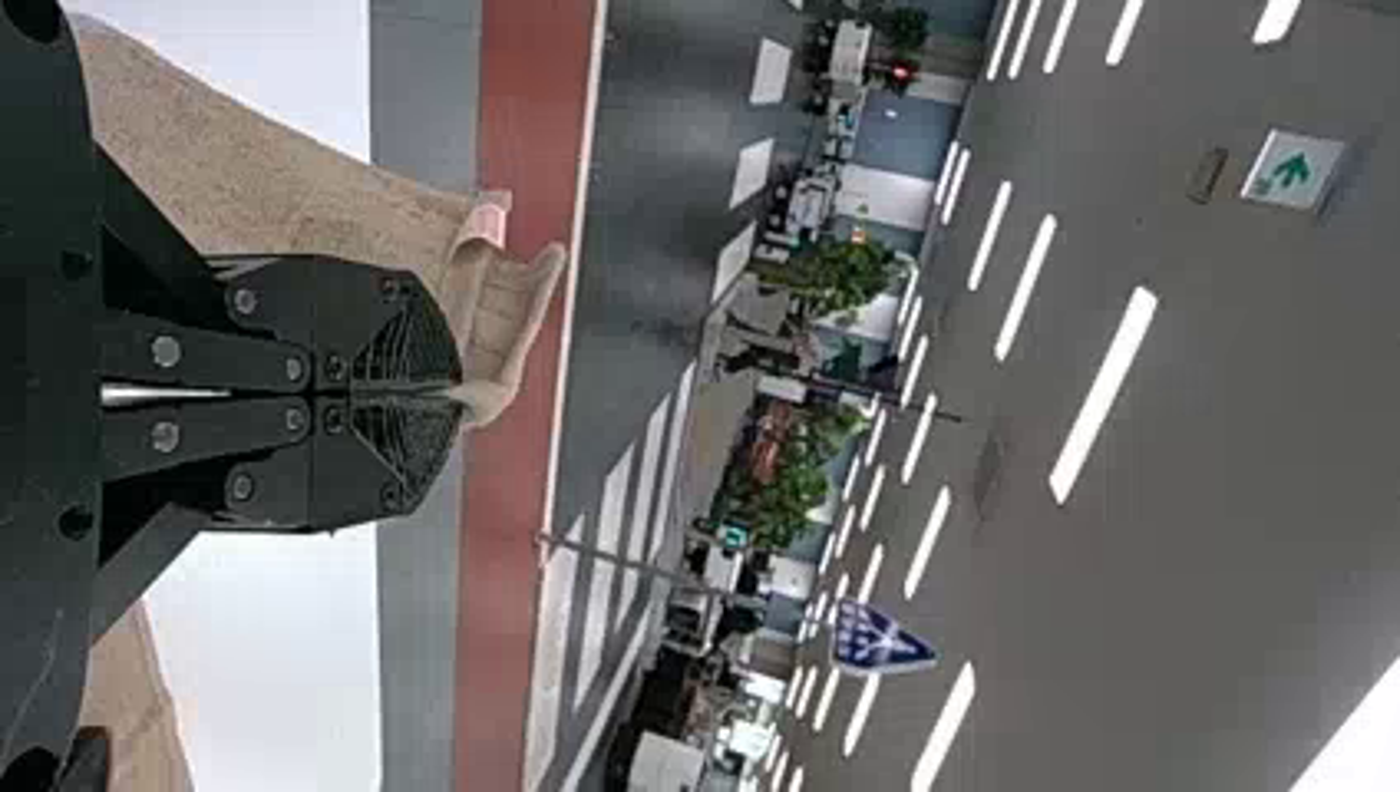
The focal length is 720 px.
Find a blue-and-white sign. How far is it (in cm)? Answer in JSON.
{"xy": [873, 648], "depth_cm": 331.4}
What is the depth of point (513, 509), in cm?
346.5
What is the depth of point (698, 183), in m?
5.339
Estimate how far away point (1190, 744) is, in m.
2.471
